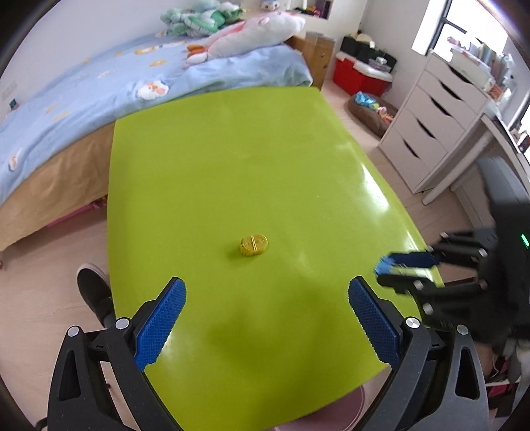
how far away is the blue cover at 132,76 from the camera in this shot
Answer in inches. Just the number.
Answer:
16.1
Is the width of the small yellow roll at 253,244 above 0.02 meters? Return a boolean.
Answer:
true
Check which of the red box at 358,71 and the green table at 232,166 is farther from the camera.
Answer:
red box
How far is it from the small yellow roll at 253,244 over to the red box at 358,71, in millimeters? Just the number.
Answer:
1600
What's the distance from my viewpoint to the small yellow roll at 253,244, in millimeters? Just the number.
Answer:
220
